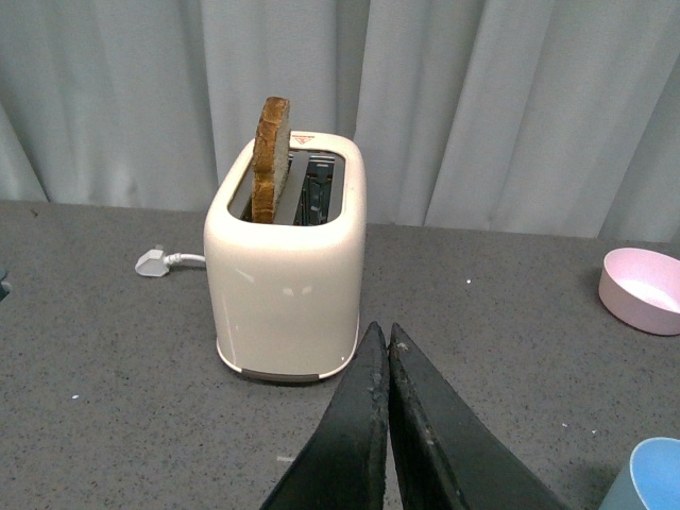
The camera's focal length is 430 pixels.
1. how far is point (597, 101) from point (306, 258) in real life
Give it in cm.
44.9 cm or so.
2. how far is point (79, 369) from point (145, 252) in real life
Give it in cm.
19.0 cm or so.
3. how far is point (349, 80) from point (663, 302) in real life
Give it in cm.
48.1 cm or so.
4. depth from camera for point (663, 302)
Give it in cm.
52.1 cm from the camera.
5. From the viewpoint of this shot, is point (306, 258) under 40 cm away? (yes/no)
Yes.
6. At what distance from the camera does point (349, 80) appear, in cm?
The depth is 53.6 cm.
